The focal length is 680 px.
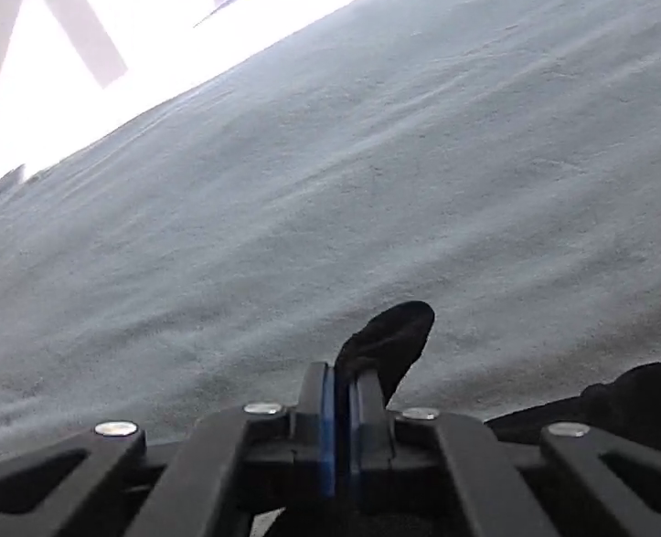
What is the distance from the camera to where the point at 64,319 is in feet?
1.541

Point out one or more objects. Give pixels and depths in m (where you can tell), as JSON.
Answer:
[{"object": "black garment", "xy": [389, 340]}, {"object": "bed sheet", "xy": [521, 111], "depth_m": 0.393}]

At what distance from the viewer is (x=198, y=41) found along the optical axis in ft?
3.030

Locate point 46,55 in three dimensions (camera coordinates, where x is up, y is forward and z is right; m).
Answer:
(0.484, 1.427, -0.663)

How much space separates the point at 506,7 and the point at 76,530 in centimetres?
55.7

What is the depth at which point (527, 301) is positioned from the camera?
0.923ft

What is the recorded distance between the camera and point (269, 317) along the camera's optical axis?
0.358m

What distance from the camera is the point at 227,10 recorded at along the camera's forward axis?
0.982m

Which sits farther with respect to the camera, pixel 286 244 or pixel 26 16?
pixel 26 16

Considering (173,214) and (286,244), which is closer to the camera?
(286,244)

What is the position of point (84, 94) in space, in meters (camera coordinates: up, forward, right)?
(0.406, 1.506, -0.586)

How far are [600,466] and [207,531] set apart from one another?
0.047 metres

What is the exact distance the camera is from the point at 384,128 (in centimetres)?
46.2

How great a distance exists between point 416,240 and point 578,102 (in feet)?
0.433

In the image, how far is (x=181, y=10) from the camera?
1.617 metres

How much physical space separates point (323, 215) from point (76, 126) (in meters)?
0.599

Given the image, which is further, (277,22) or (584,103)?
(277,22)

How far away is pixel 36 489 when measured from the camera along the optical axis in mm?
77
